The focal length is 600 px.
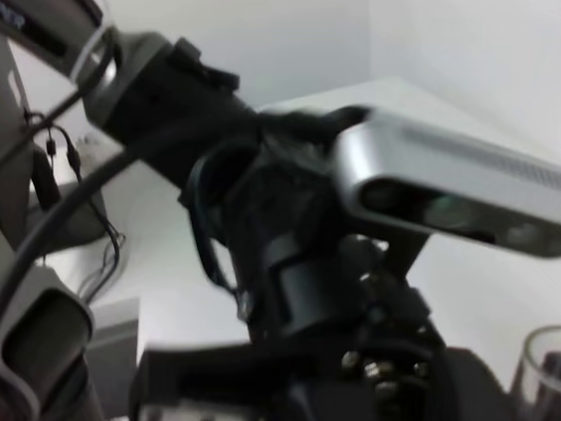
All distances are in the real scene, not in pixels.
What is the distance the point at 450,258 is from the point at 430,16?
0.66 m

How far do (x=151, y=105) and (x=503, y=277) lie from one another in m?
0.49

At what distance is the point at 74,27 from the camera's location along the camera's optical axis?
290 millimetres

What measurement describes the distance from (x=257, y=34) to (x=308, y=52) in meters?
0.14

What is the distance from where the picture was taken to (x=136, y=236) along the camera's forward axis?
33.62 inches

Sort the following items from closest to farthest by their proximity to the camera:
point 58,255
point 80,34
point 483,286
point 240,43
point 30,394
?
point 80,34 < point 30,394 < point 483,286 < point 58,255 < point 240,43

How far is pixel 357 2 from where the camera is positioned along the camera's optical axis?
1467mm

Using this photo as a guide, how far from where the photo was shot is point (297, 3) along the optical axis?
1.43m

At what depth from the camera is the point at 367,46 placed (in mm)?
1522

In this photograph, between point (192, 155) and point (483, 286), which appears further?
point (483, 286)

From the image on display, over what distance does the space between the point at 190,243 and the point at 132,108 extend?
532mm

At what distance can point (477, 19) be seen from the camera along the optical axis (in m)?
1.04

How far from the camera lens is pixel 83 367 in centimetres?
43.2

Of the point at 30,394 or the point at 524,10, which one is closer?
the point at 30,394

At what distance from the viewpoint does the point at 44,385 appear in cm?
38.4

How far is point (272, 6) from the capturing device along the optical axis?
1.41 m

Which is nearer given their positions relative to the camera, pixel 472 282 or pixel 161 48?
pixel 161 48

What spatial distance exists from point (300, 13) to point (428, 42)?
0.35 meters

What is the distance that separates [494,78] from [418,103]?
0.18 metres

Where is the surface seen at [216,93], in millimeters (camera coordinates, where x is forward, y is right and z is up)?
(310, -33, 60)

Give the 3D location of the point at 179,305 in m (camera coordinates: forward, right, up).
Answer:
(0.687, -0.116, -0.108)

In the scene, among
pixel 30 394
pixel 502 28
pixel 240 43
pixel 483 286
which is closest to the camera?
pixel 30 394

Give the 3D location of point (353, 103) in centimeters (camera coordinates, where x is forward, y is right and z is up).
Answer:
(123.7, 14.7, 21.6)
